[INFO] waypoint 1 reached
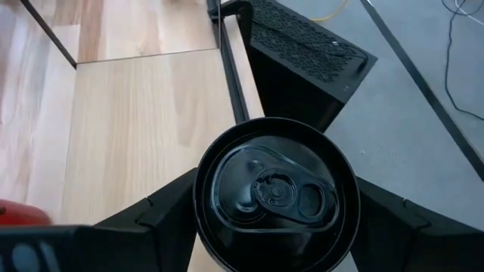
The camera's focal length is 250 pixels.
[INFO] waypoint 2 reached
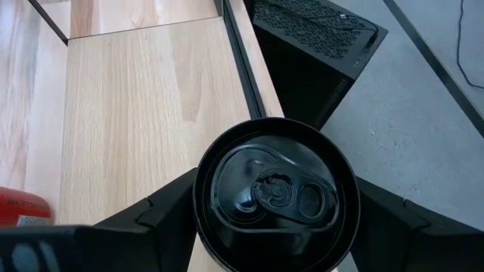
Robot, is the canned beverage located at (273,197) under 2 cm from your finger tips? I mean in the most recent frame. Nope
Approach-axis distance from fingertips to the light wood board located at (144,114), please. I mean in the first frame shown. About 20 cm
